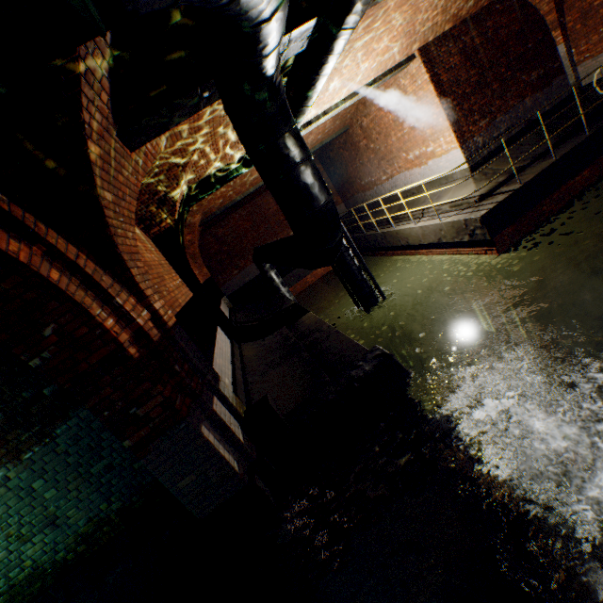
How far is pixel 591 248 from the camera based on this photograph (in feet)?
28.2

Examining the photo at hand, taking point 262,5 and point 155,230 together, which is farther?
point 155,230

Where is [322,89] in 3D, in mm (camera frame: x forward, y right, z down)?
(7539, 530, -5289)

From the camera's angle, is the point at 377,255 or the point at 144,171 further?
the point at 377,255

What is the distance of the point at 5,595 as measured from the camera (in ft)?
12.1

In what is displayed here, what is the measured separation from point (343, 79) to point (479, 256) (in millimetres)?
5935

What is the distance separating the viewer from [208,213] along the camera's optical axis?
41.5 ft

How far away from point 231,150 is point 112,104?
4709mm

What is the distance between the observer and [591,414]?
7105mm

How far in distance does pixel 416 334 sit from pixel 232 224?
11842mm

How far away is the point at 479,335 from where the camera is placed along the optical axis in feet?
34.9

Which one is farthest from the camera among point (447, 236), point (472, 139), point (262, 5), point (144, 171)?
point (472, 139)

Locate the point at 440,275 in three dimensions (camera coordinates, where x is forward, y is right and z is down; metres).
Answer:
(10.73, 4.95, -0.92)

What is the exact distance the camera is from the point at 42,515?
3658mm

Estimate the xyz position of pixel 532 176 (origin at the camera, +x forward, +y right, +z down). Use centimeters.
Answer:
(772, 592, -320)

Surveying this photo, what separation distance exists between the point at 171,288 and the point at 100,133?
11.5 feet

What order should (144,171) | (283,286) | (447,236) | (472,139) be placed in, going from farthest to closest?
(283,286), (472,139), (447,236), (144,171)

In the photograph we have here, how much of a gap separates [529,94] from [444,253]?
19.9 ft

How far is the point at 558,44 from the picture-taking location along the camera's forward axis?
32.4 feet

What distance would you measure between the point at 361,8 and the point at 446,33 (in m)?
8.12

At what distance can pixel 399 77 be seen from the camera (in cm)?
988

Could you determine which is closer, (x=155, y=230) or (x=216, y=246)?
(x=155, y=230)

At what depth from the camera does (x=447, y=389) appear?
10273 millimetres
